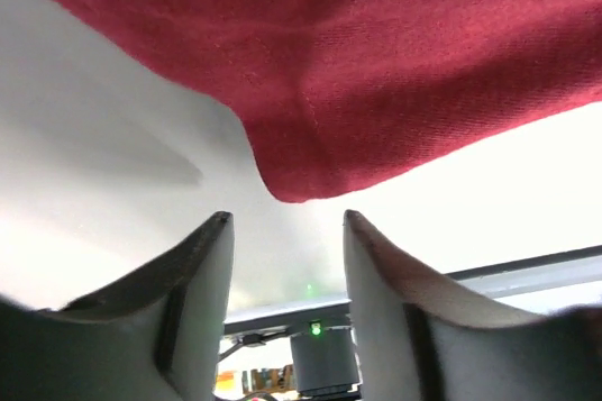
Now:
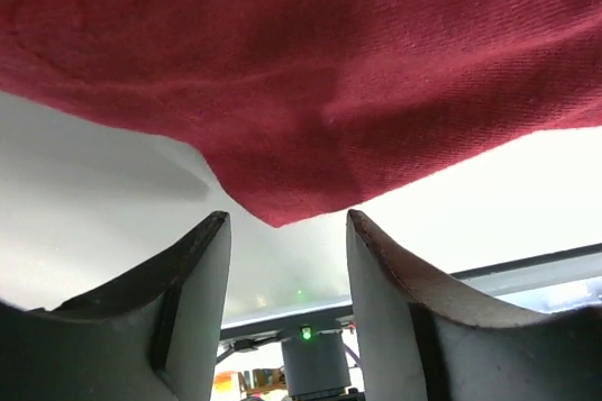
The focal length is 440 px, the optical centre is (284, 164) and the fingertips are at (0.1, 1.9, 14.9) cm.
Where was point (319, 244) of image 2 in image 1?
[336, 232]
